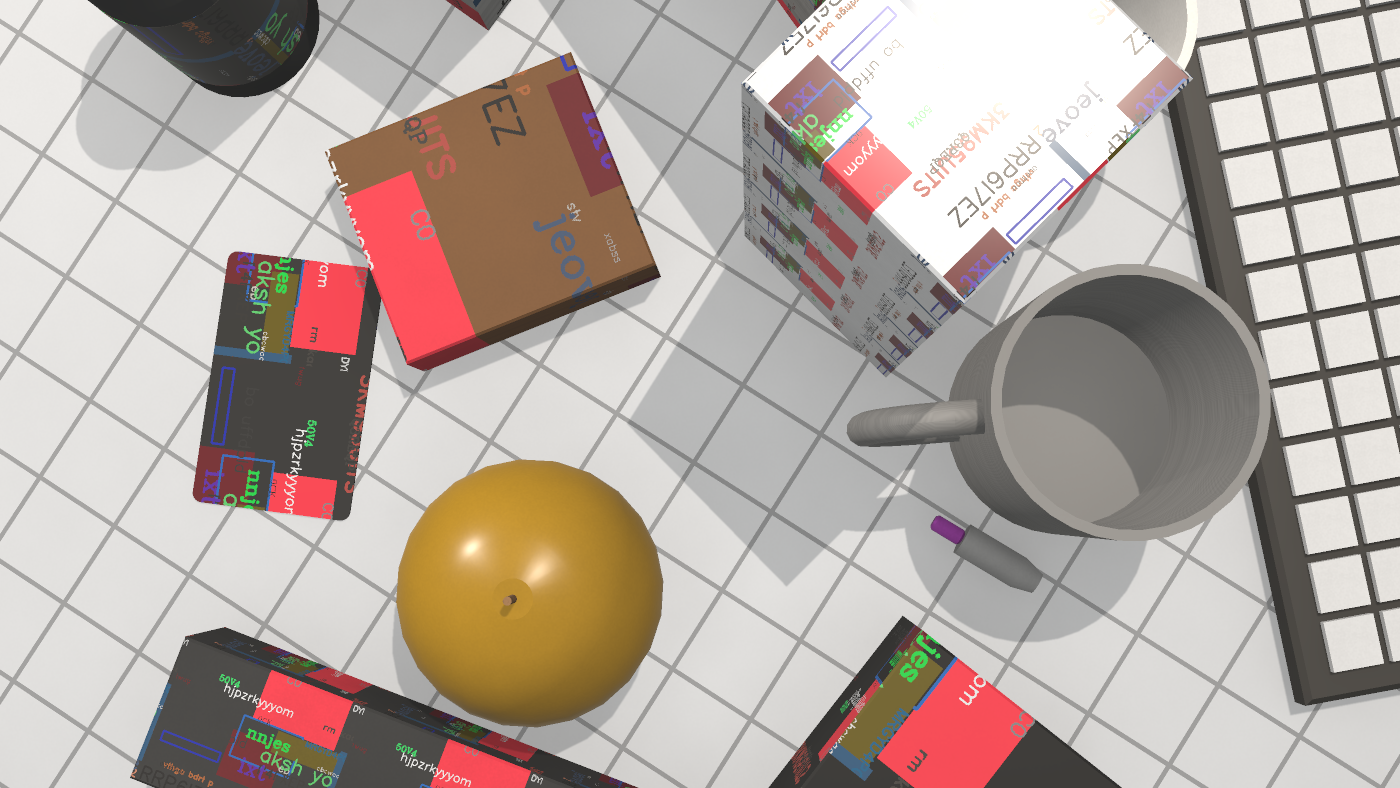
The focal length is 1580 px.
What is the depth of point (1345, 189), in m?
0.516
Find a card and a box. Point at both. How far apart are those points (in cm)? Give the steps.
Card: pixel (288, 386), depth ≈ 53.6 cm
Box: pixel (492, 214), depth ≈ 50.9 cm
Gap across the image ≈ 9.1 cm
Depth gap = 53.6 - 50.9 = 2.7 cm
Straight-line distance = √(gap across the image² + depth gap²) = √(9.1² + 2.7²) = 9.5 cm
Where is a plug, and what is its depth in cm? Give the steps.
Pixel: (989, 555)
Opposite edges: (933, 521), (1038, 584)
Size in the image = √((1038 - 933)² + (584 - 521)²) = 122 px
Real size ≈ 3.9 cm
Distance from the camera = focal length · real size / size in the image = 1580 · 3.9 / 122 = 50.5 cm
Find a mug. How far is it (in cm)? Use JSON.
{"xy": [1101, 408], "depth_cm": 52.4}
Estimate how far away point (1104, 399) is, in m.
0.524
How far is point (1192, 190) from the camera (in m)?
0.523
